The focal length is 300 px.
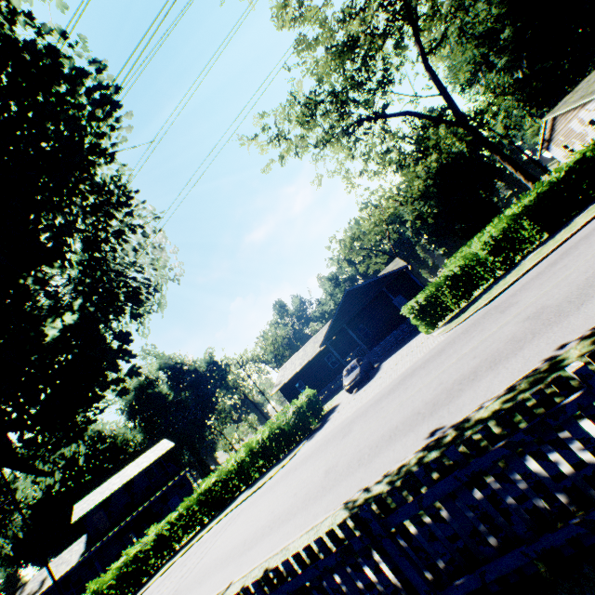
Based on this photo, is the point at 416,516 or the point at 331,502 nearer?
the point at 416,516

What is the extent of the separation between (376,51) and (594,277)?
1988 cm

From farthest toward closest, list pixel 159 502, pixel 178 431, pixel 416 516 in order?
1. pixel 178 431
2. pixel 159 502
3. pixel 416 516

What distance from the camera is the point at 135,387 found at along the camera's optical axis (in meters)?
72.6

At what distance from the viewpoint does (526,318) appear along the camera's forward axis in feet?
27.7

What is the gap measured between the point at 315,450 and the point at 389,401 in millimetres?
5137

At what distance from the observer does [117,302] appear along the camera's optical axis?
38.7 feet

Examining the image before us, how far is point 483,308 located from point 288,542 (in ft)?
39.0

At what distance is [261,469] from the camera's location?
21.5 m

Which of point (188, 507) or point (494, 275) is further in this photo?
point (188, 507)

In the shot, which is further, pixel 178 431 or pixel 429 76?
pixel 178 431

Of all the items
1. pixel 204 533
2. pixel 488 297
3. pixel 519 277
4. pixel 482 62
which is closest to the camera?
pixel 519 277

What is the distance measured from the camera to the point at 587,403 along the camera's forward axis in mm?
2562

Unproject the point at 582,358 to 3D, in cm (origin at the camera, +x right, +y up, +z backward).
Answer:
(462, -99, -482)

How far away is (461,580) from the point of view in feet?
9.66

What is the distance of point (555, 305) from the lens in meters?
7.71

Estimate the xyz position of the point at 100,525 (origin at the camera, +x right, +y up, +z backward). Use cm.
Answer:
(-2132, -2474, -3225)

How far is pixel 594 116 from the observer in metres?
26.7

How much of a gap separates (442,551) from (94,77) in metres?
14.2

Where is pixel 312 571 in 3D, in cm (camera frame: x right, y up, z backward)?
(18, -320, -348)

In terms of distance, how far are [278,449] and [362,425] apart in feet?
36.8

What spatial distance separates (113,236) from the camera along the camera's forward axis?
9758 millimetres

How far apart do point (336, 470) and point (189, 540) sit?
1798 centimetres
